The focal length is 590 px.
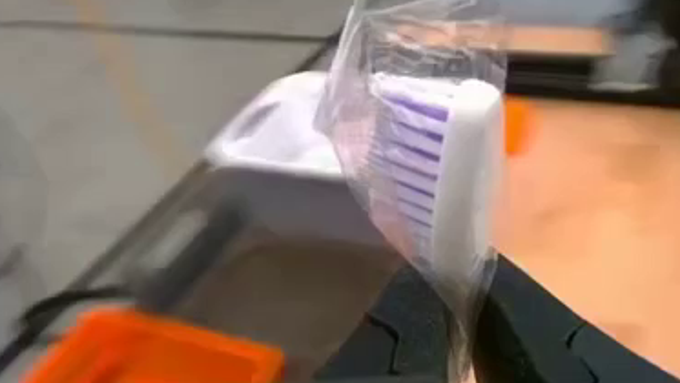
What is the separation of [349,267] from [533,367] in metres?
0.425

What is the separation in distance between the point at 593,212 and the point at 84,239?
187.8 centimetres

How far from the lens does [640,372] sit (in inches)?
2.38

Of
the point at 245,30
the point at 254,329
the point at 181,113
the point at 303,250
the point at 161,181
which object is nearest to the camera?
the point at 254,329

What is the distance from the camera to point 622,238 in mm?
447

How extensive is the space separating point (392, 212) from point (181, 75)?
2994 mm

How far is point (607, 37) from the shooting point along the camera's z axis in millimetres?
670

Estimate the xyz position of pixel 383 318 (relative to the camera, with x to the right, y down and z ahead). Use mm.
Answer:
(6, 16, 78)

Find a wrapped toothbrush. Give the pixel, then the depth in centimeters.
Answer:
[434,159], 9.5 centimeters

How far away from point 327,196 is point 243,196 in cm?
8.4

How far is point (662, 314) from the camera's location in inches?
15.18

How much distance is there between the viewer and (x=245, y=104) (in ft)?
8.418

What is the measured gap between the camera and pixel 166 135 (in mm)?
2478

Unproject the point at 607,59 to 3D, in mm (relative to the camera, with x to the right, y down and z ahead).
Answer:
(296, -146, 619)

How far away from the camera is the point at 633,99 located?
1.889ft

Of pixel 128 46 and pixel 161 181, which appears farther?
pixel 128 46

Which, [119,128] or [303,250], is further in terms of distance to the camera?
[119,128]

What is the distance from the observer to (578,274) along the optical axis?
429 mm
